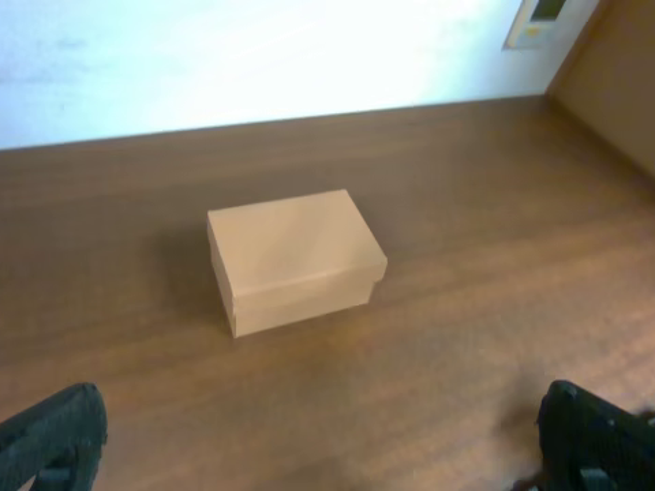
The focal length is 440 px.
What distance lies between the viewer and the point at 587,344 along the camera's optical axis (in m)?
0.64

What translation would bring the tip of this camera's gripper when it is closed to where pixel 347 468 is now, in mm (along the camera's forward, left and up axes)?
(385, -23, -209)

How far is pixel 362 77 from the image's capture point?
91.0 cm

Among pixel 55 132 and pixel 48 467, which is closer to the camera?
pixel 48 467

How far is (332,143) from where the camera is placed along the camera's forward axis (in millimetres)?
873

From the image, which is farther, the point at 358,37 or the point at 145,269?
the point at 358,37

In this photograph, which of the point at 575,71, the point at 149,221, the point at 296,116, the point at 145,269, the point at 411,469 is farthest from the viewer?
the point at 575,71

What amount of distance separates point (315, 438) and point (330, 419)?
1.11 inches

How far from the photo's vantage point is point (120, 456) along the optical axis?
456mm

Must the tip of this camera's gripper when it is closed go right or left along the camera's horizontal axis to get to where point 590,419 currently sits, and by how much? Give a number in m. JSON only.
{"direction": "right", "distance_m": 0.048}

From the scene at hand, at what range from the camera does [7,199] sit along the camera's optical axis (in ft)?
2.16

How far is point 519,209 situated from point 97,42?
76.4 cm

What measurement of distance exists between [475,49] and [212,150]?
0.61 meters

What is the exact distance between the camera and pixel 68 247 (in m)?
0.62

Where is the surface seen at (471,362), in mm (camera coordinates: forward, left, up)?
(591, -193, -156)

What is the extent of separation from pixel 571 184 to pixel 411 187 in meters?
0.36

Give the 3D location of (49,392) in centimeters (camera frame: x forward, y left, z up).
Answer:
(48.7, 30.8, -16.3)

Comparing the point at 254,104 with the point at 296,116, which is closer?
the point at 254,104

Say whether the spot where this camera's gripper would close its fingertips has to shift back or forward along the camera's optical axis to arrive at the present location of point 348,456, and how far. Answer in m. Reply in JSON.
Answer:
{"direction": "forward", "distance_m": 0.394}

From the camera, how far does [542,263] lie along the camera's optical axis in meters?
0.74

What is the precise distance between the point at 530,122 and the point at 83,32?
3.062 feet

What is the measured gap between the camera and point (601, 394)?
58.8 centimetres

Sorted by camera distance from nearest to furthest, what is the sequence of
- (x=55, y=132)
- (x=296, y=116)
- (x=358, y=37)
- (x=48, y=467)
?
(x=48, y=467)
(x=55, y=132)
(x=358, y=37)
(x=296, y=116)

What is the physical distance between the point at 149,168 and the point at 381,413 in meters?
0.54

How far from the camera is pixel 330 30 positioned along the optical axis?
2.643ft

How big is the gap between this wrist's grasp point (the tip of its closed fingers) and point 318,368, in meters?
0.47

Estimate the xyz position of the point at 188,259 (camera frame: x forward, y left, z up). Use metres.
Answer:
(0.635, 0.198, -0.020)
